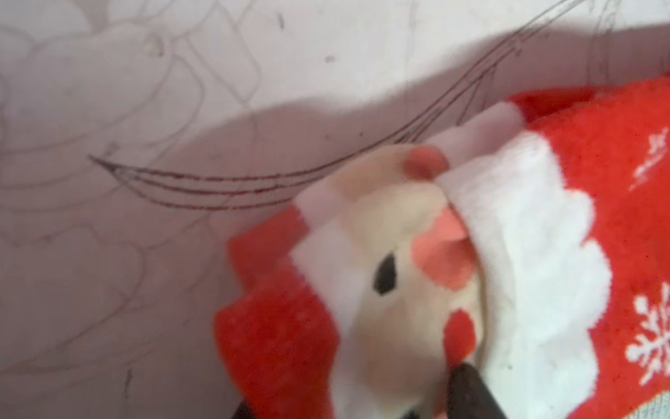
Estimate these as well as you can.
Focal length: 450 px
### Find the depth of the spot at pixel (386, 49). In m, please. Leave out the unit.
0.09

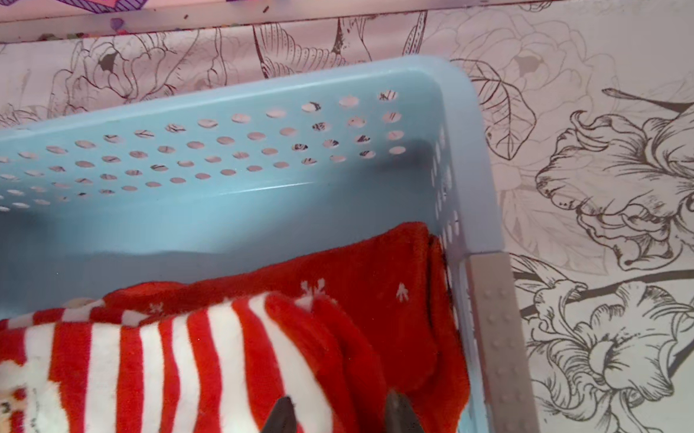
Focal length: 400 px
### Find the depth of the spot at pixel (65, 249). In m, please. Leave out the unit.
0.24

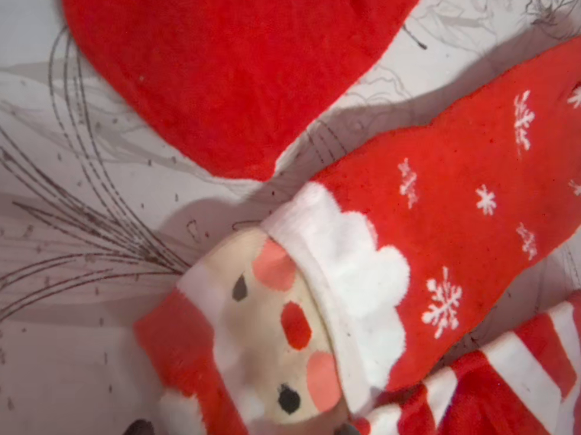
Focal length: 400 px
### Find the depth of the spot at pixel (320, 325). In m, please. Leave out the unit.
0.12

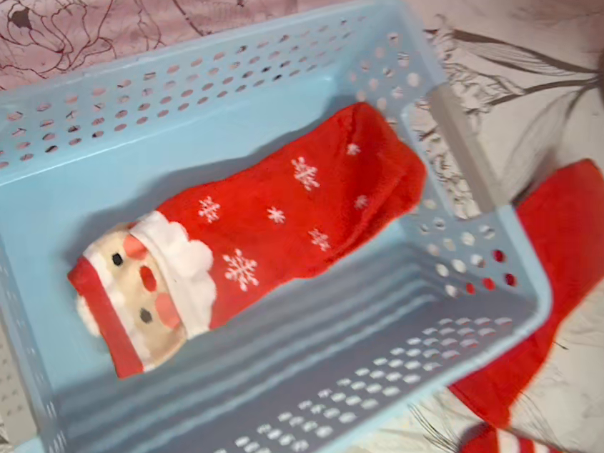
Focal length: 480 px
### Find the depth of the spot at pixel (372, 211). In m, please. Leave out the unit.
0.34

